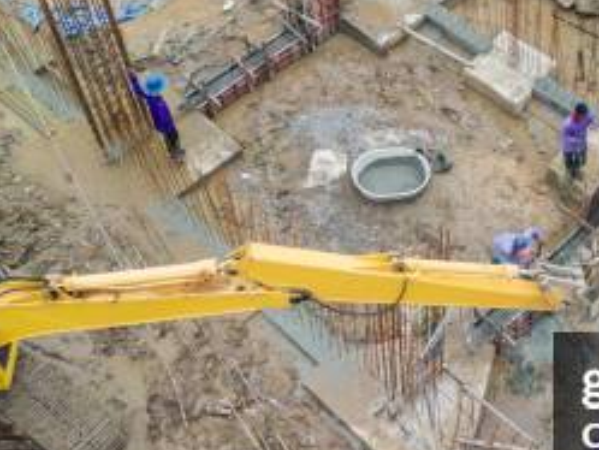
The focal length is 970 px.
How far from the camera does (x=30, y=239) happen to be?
1113cm

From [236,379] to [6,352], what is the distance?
7.12ft

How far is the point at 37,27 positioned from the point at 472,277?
812cm

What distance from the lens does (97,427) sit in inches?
365

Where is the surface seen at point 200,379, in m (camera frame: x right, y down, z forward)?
(-0.97, 1.55, 9.94)

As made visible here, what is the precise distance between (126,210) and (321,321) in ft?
9.47

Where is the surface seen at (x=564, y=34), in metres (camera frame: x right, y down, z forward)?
(3.74, -2.69, 13.37)

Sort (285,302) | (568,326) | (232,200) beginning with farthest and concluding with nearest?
(232,200), (568,326), (285,302)

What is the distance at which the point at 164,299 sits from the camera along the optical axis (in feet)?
25.4

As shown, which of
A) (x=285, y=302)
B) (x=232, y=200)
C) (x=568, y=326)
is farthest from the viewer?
(x=232, y=200)

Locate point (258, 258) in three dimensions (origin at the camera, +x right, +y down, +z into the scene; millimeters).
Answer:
(-297, 255, 7453)

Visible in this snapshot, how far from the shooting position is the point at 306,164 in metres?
11.8

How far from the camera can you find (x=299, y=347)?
33.0ft

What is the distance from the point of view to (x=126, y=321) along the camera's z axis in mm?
8005

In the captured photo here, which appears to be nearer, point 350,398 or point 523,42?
point 350,398

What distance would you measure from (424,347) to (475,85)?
430cm

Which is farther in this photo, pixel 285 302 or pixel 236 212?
pixel 236 212

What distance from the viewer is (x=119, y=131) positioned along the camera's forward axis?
11.8m

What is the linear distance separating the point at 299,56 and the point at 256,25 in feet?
2.79

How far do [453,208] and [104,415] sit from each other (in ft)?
14.6

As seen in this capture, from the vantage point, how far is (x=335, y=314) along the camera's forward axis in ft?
33.3

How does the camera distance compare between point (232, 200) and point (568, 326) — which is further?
point (232, 200)

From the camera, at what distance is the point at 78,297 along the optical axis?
25.8ft
